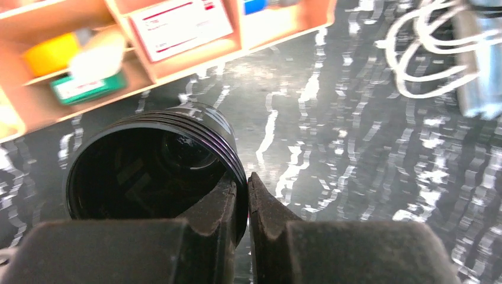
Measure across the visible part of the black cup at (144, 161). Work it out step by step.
Real size ≈ 7.5 cm
Opposite edges: (77, 153), (245, 174)
Size in the image = √((245 - 77)² + (174 - 153)²) = 169 px
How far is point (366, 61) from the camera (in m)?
0.286
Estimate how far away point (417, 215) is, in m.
0.362
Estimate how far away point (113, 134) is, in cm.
12.8
